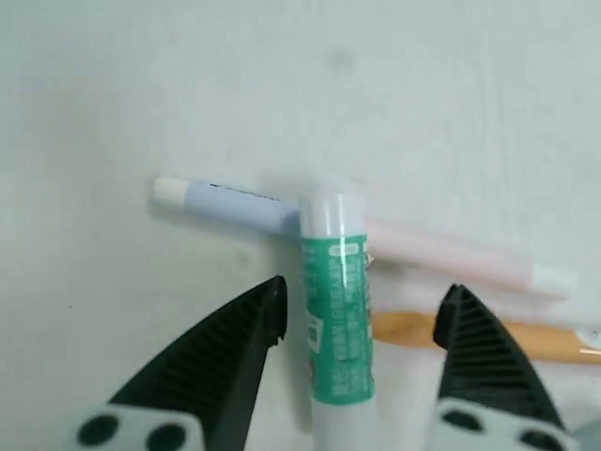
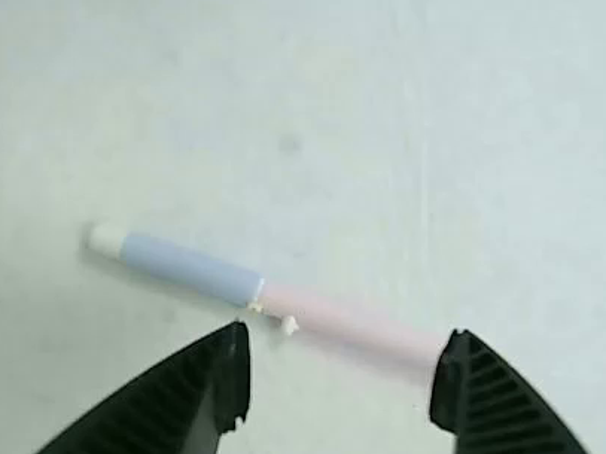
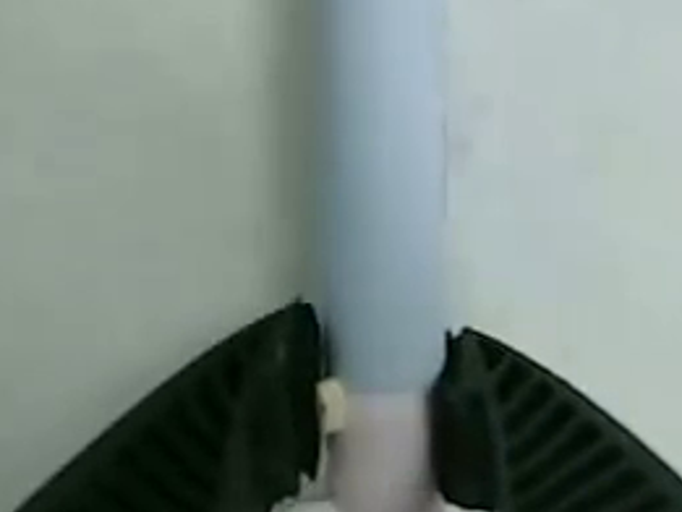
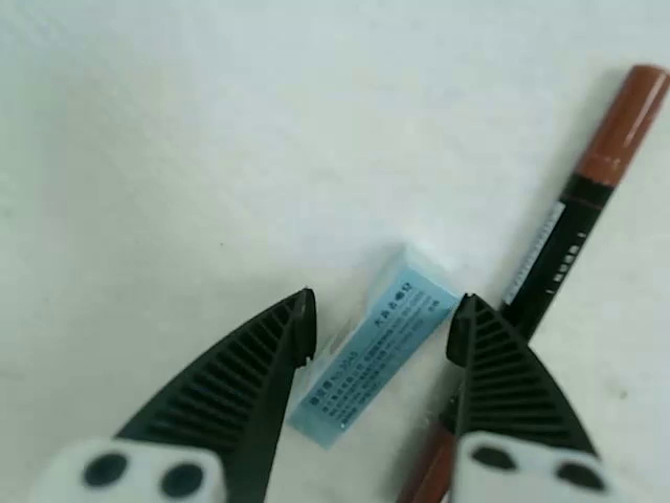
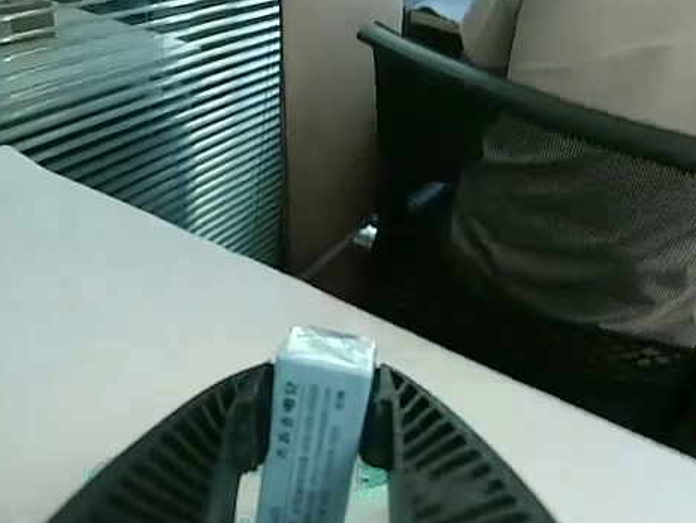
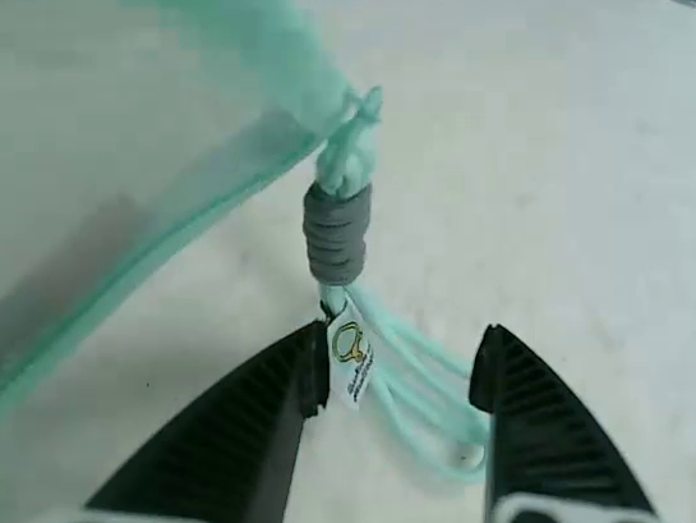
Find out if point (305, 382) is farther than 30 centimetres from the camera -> no
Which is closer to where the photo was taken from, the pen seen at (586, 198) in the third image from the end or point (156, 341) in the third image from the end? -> the pen seen at (586, 198) in the third image from the end
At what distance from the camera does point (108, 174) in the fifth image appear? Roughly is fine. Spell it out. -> one hundred eleven centimetres
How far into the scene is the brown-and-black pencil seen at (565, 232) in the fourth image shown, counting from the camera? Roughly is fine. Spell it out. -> twelve centimetres
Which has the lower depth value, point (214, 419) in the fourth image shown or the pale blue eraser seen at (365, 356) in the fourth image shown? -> point (214, 419) in the fourth image shown
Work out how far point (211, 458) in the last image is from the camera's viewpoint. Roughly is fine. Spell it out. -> ten centimetres
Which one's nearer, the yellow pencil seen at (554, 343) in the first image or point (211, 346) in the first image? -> point (211, 346) in the first image
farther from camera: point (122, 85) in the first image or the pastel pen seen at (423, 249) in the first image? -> point (122, 85) in the first image
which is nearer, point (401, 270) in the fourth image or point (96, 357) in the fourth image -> point (401, 270) in the fourth image
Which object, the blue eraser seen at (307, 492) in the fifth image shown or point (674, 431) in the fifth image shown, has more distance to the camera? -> point (674, 431) in the fifth image shown
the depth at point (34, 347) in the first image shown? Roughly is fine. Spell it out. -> sixteen centimetres
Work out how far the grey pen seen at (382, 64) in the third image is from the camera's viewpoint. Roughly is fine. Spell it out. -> thirteen centimetres
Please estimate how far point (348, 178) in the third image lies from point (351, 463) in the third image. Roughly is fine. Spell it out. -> three centimetres
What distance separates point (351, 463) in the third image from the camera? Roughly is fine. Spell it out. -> fourteen centimetres
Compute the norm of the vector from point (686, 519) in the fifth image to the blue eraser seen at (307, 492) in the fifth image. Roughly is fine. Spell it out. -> forty-four centimetres
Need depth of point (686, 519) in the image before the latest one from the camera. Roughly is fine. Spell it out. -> forty-seven centimetres
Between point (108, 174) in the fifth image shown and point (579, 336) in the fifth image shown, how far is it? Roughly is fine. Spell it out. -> seventy-seven centimetres
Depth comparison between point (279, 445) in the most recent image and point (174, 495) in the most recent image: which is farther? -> point (279, 445) in the most recent image
